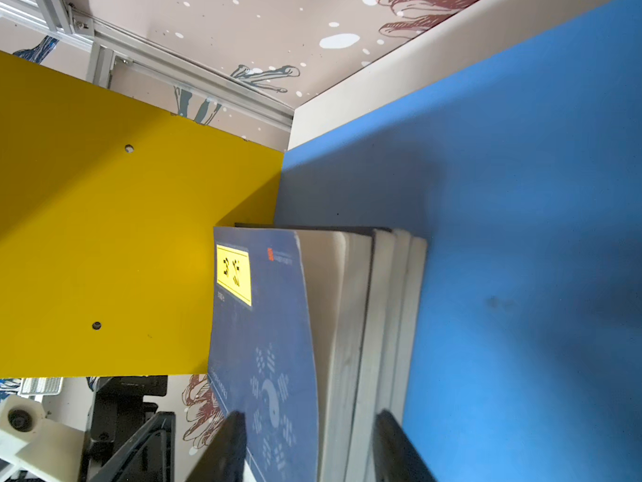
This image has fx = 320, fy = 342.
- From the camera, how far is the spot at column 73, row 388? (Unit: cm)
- Roughly 56.9 cm from the viewpoint.
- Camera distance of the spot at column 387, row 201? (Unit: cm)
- That's 17.2 cm.
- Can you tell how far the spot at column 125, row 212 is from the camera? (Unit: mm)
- It's roughly 238 mm from the lens.
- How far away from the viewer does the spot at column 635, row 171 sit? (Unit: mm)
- Depth: 91 mm.
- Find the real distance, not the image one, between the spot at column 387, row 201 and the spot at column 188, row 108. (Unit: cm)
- The distance is about 59.5 cm.
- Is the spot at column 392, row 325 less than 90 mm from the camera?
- no
